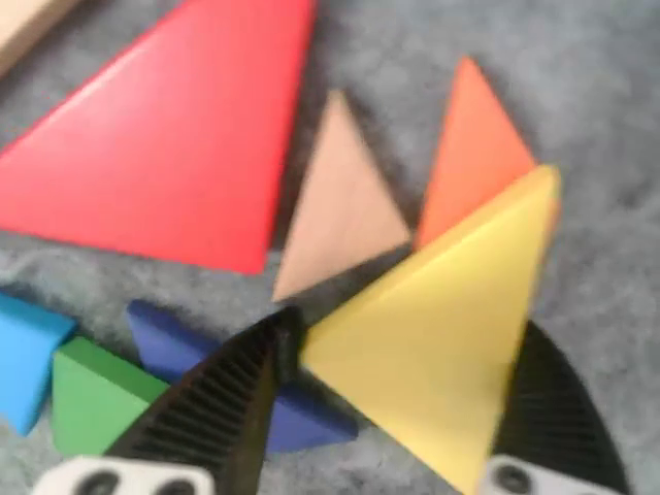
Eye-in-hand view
depth at the yellow triangle at x=433, y=339: 4in
Euclidean distance the spot at pixel x=389, y=107 to the spot at pixel x=397, y=336: 2in
the spot at pixel x=197, y=291 distance from the yellow triangle at x=433, y=339: 2in
the spot at pixel x=389, y=107 distance from viewpoint: 4in
distance camera to the spot at pixel x=171, y=261: 4in
camera depth of the spot at pixel x=197, y=291: 4in
